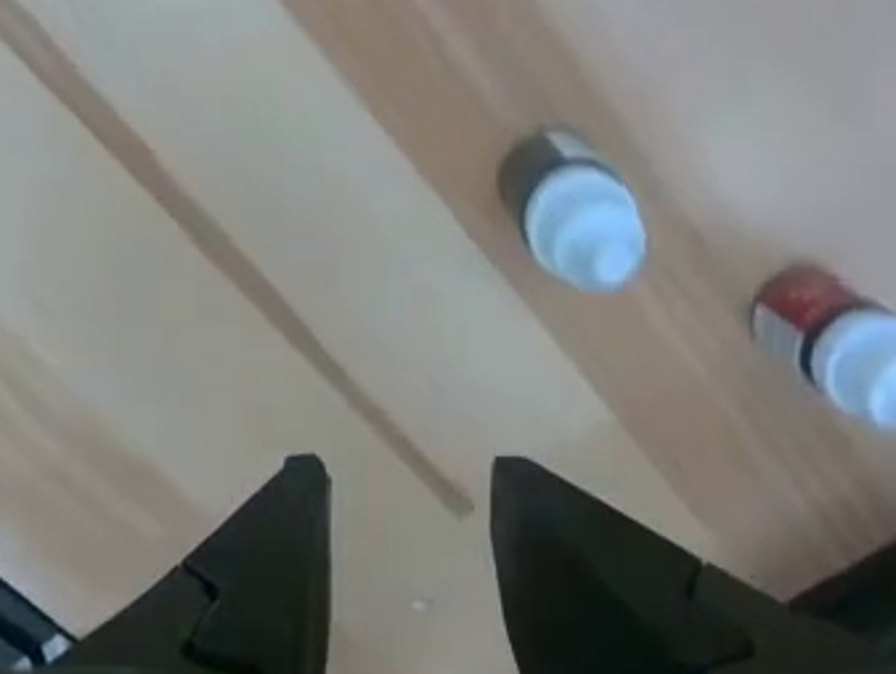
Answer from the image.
If this photo were printed and then turned round through a half circle, which side would the tiny bottle located at (852, 346) be on, right or left?
=> Left
Measuring the gap starting at the tiny bottle located at (852, 346) and ending at the gripper, which direction would the ruler point, from the camera's view, left or right?
=> Left
Calling sorted(objects, key=lambda o: o.y) on pixel coordinates with y pointing down, which is first, the white cap located at (581, 218) or the tiny bottle located at (852, 346)?
=> The white cap
